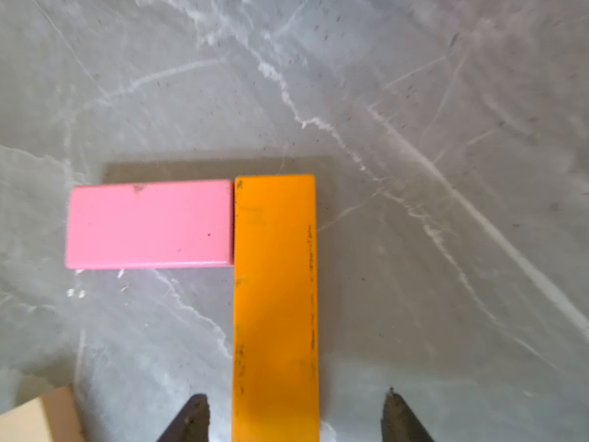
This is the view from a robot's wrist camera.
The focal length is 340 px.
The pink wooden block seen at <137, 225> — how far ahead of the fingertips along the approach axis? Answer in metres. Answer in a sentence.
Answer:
For the fingertips to be even with the pink wooden block seen at <137, 225>, the arm must advance 0.043 m.
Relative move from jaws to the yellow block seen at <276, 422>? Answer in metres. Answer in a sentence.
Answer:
The arm brings its fingertips to the yellow block seen at <276, 422> by translating the gripper 0.005 m left, 0.009 m down and 0.004 m forward.
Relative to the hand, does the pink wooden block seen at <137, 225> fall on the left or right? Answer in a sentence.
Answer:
To bring the tool in line with the pink wooden block seen at <137, 225>, nudge it left.
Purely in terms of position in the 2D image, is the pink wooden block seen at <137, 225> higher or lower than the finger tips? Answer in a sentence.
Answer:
In the 2D image, the pink wooden block seen at <137, 225> appears higher than the finger tips.
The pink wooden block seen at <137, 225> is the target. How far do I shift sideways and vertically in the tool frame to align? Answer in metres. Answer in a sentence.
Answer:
In the end effector's frame, pointing the fingers straight at the pink wooden block seen at <137, 225> calls for a shift of 0.055 m left and 0.034 m up.
